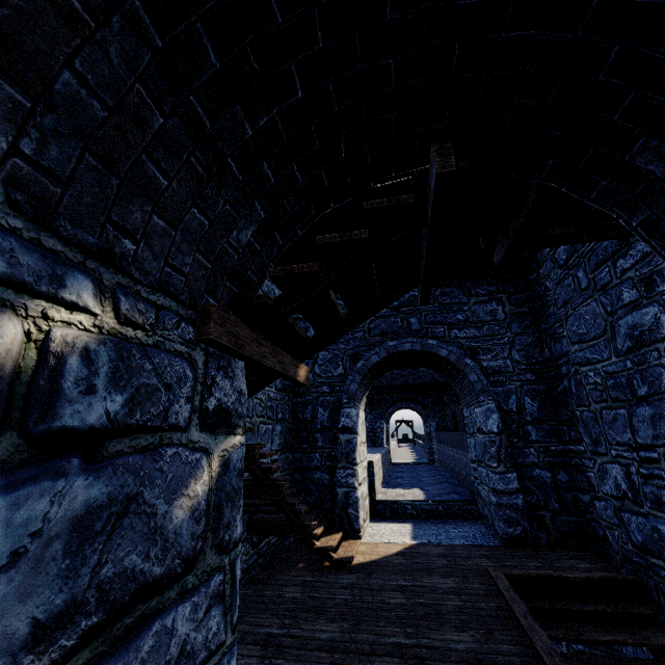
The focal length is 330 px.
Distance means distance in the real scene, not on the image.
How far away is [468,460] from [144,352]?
32.8 feet

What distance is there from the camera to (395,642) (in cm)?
367

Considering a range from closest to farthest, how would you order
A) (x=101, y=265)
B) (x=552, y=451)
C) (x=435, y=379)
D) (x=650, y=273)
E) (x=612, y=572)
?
(x=101, y=265) < (x=650, y=273) < (x=612, y=572) < (x=552, y=451) < (x=435, y=379)

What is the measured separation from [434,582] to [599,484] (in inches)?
136

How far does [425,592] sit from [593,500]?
3.77 metres

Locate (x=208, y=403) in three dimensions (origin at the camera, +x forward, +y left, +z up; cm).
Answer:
(190, 71, -41)

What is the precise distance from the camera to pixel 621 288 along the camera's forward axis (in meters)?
4.87

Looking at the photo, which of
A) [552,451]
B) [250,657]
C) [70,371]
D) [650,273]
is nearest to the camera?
[70,371]

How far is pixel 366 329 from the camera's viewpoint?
8492 millimetres

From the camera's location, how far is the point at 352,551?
6.21 metres

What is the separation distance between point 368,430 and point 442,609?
15.0 m

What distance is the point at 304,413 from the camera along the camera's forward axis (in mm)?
8188

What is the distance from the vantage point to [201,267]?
73.7 inches

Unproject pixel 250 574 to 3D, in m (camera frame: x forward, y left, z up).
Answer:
(5.51, 1.35, -4.00)

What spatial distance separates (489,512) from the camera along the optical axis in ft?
23.9

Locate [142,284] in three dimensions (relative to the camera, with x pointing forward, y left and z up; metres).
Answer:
(1.48, 0.84, 0.21)

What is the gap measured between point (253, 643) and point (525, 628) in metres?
3.07

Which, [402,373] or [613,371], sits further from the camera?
[402,373]

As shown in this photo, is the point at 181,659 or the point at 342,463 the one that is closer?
the point at 181,659

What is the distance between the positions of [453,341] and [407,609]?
534 cm

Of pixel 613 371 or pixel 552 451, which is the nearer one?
pixel 613 371

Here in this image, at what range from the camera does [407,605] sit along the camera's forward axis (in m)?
4.46

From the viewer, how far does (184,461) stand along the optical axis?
165cm
